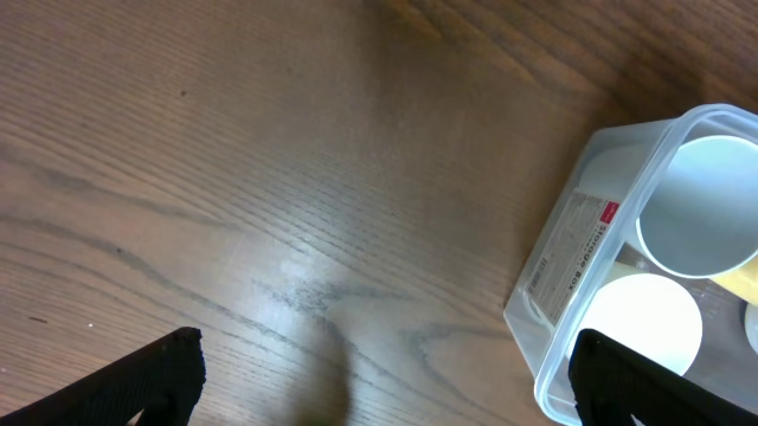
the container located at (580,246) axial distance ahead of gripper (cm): 12.0
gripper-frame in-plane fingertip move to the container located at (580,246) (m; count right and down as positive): [+0.116, +0.042]
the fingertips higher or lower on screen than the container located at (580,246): lower
